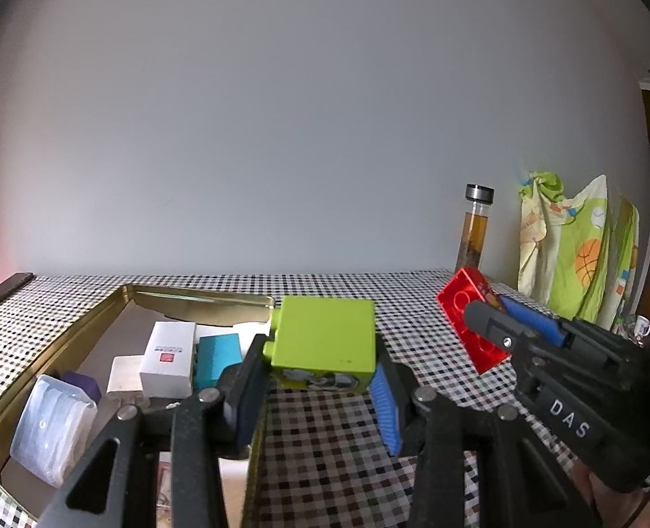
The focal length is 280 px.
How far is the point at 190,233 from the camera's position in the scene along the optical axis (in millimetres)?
470

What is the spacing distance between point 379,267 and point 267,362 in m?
0.513

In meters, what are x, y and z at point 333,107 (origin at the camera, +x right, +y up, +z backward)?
(0.018, 0.293, -0.468)

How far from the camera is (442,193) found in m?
0.582

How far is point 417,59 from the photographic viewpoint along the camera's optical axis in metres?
0.472

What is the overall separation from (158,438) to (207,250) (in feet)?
1.532

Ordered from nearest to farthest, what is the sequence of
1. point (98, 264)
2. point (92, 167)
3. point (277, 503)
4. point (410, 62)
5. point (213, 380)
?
point (277, 503) < point (213, 380) < point (92, 167) < point (98, 264) < point (410, 62)

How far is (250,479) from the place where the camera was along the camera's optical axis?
0.103 metres

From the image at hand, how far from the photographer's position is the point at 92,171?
37.6 centimetres

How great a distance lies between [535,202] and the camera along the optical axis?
0.618m

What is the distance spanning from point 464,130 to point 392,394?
67.0 cm

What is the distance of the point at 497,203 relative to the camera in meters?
0.634

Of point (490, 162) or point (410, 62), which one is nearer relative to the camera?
point (410, 62)

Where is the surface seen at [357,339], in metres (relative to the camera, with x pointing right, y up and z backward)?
(0.012, -0.029, -0.103)

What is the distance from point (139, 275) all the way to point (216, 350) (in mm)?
342

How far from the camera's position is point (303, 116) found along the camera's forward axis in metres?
0.461

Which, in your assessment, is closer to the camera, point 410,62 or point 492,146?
point 410,62

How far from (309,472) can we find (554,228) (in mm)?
881

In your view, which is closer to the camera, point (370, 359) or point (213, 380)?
point (370, 359)

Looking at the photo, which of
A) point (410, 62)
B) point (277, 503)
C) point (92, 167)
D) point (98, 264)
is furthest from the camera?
point (410, 62)

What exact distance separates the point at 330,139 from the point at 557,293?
0.771 m

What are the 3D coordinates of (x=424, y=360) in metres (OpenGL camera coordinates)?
(0.115, -0.111, -0.296)

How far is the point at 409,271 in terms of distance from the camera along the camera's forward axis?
61.6 centimetres
